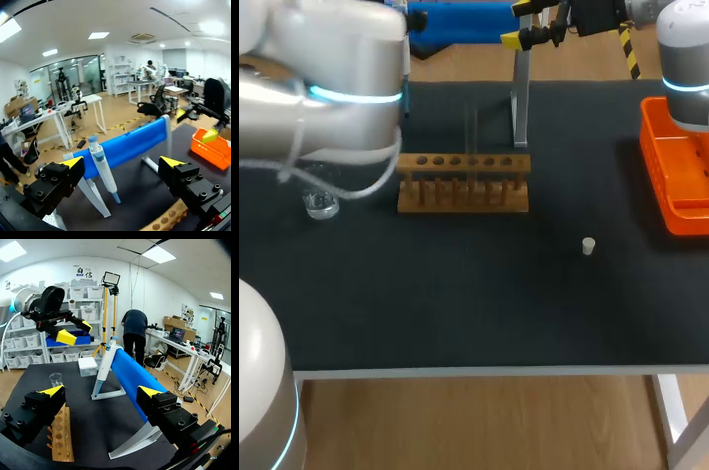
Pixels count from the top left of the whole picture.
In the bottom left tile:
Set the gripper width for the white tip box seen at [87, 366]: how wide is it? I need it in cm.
10.7 centimeters
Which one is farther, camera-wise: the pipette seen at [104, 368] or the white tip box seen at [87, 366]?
The white tip box
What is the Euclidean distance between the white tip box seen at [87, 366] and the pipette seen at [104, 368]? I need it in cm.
30.1 centimeters
